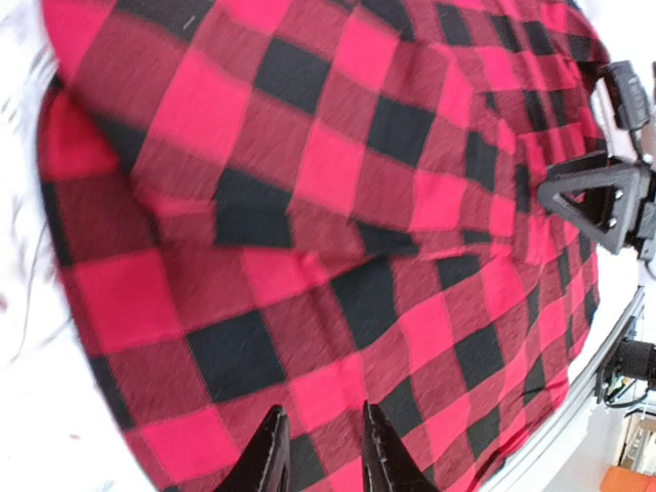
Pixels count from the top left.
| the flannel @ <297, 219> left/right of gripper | Left. |
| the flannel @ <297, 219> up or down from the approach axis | Up. |
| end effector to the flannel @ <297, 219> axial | 0.09 meters. |
